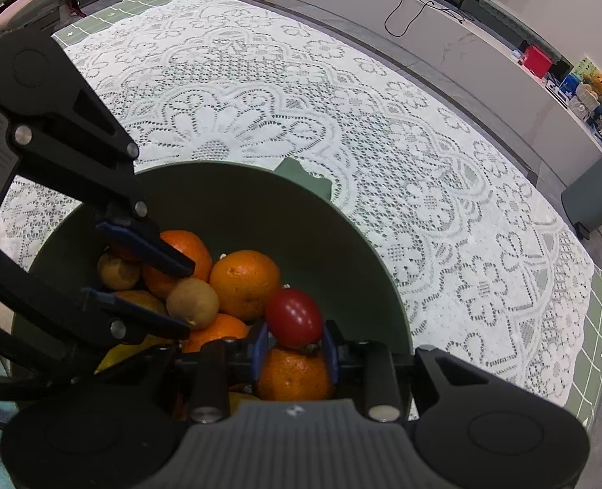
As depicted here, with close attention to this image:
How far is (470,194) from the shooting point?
29.0cm

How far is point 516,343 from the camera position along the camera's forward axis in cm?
22.0

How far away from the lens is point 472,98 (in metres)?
1.206

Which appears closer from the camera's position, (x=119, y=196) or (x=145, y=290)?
(x=119, y=196)

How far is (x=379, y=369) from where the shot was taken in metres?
0.080

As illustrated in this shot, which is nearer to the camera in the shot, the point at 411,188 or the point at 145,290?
the point at 145,290

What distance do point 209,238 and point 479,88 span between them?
1.547 metres

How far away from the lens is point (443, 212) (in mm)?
270

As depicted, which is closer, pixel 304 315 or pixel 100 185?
pixel 100 185

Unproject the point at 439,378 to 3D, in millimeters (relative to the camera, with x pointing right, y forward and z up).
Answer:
(36, 67, -35)

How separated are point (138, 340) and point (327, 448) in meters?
0.094

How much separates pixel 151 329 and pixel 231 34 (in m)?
0.440

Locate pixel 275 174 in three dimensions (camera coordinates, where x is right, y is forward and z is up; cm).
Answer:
(-1.3, 15.1, 3.6)

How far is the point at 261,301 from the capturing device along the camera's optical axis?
0.174 metres

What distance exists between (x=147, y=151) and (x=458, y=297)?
12.17 inches

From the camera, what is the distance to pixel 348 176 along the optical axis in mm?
268

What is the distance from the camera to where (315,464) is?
38mm

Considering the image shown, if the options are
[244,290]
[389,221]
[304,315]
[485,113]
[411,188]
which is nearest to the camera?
[304,315]

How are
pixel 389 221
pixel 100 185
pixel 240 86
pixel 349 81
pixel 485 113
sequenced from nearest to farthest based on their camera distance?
pixel 100 185 → pixel 389 221 → pixel 240 86 → pixel 349 81 → pixel 485 113

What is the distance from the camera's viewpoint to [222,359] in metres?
0.087

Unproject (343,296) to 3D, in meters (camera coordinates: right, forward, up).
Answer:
(0.023, 0.164, -0.028)

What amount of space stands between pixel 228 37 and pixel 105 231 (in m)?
0.403

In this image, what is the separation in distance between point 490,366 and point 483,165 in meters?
0.241
